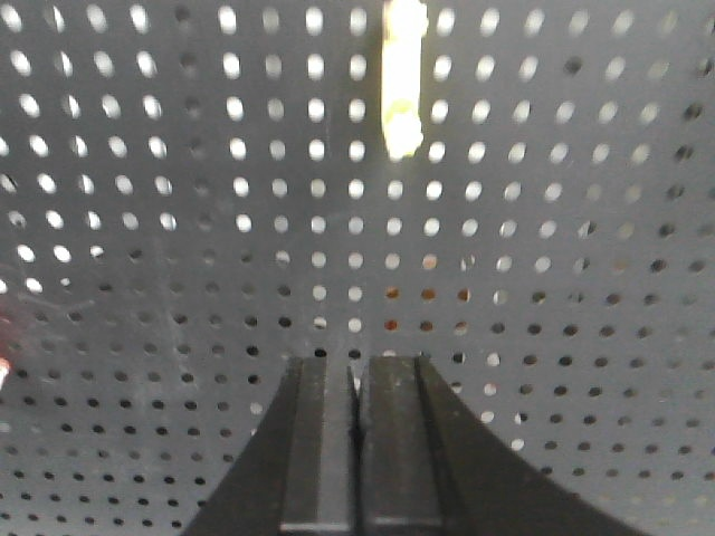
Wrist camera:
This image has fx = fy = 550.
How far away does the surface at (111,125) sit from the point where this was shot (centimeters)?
22 centimeters or so.
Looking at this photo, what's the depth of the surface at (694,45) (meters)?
The depth is 0.20 meters.
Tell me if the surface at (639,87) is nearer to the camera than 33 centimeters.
Yes.
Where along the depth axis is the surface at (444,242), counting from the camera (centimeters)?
Roughly 24 centimeters from the viewpoint.
